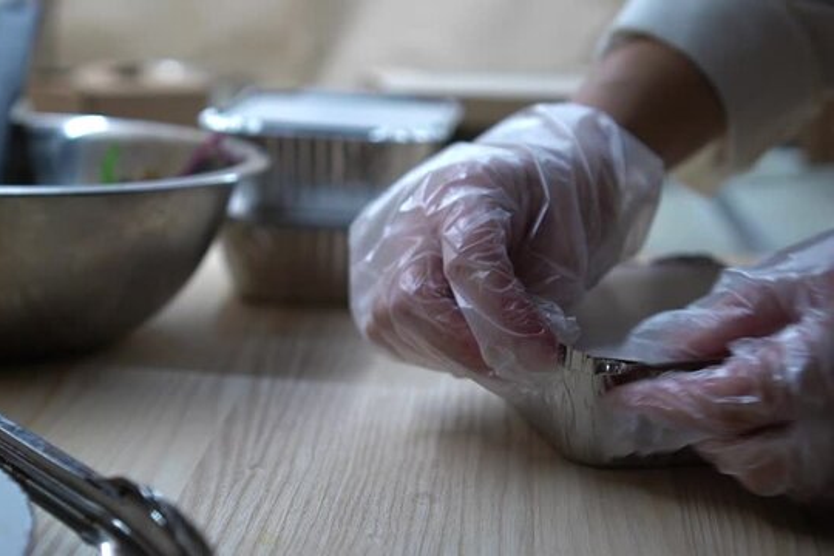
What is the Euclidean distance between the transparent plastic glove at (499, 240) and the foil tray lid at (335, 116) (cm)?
The segment joining the transparent plastic glove at (499, 240) and the foil tray lid at (335, 116) has a length of 26.2 centimetres.
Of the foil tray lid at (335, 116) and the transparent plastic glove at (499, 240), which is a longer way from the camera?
Between the transparent plastic glove at (499, 240) and the foil tray lid at (335, 116), the one that lies farther from the camera is the foil tray lid.
